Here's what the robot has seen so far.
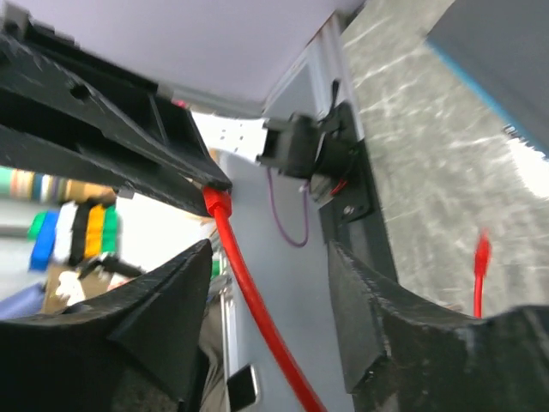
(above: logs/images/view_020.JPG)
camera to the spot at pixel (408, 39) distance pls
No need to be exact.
47cm.
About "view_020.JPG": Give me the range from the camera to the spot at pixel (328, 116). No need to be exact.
59cm.
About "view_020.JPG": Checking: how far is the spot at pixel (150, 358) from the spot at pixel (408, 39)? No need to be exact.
52cm.
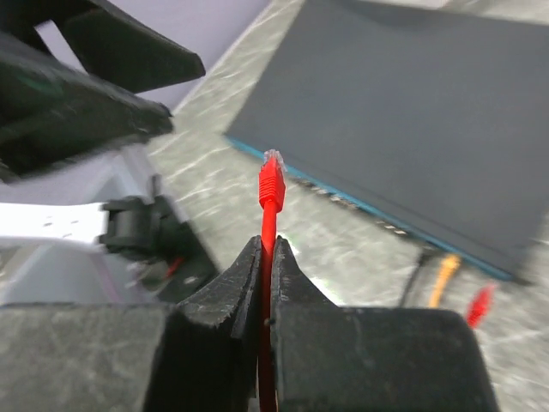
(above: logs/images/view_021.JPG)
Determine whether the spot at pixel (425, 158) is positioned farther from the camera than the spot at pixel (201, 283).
No.
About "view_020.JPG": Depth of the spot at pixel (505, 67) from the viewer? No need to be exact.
31cm.
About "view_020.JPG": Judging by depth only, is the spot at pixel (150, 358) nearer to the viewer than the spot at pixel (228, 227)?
Yes.
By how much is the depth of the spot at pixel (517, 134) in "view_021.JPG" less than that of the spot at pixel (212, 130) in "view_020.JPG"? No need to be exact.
12cm.
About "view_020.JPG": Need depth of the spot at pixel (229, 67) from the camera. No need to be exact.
74cm.
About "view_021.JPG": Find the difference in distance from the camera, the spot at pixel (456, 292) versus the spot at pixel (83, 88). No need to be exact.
25cm.
